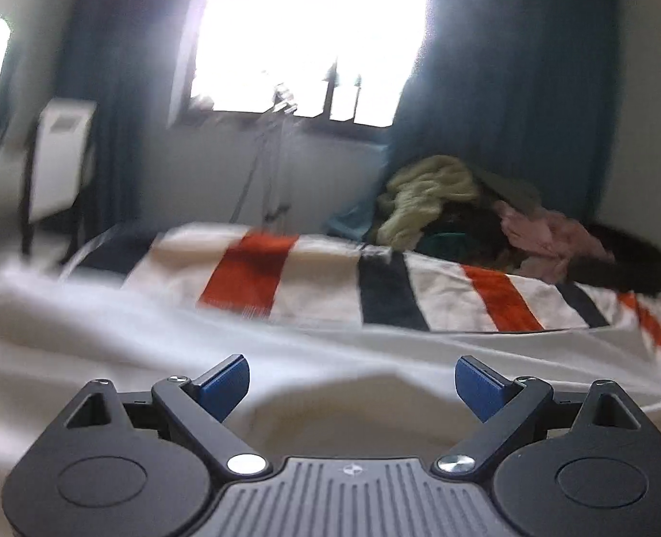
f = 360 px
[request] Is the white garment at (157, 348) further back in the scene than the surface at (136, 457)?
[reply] yep
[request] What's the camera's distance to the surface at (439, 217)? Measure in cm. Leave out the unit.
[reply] 130.1
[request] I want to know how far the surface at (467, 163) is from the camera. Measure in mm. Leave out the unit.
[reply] 1519
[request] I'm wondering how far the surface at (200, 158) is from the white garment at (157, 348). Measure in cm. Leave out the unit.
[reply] 156.3
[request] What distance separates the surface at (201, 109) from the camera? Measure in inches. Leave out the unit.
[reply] 63.6
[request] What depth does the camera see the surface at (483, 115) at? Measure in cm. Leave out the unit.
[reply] 153.1
